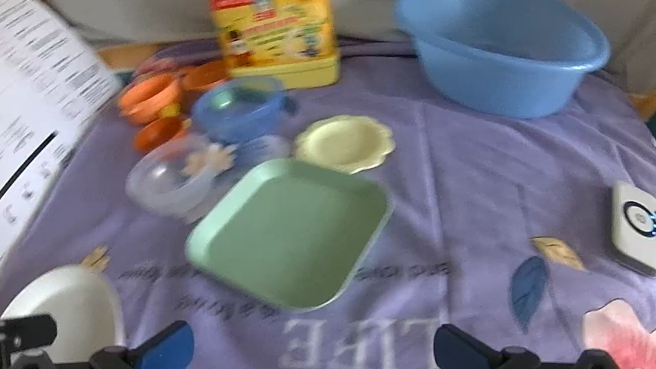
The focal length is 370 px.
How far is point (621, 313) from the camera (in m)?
0.20
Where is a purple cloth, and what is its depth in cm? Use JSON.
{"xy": [475, 184], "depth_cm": 31.3}
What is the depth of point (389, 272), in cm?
27.0
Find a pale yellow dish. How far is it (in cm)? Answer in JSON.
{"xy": [344, 144], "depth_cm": 37.5}
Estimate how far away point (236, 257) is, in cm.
30.1
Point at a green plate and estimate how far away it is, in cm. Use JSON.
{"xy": [288, 237], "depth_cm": 30.6}
